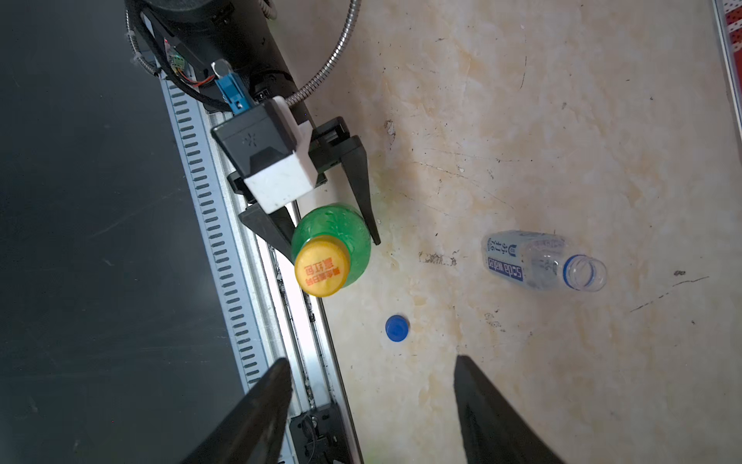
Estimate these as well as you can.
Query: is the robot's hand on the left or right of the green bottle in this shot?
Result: right
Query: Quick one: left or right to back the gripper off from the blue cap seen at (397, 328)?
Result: left
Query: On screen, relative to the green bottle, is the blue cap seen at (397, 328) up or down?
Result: down
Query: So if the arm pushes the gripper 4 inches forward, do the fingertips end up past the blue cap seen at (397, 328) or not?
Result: no
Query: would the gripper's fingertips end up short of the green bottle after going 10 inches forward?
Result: no
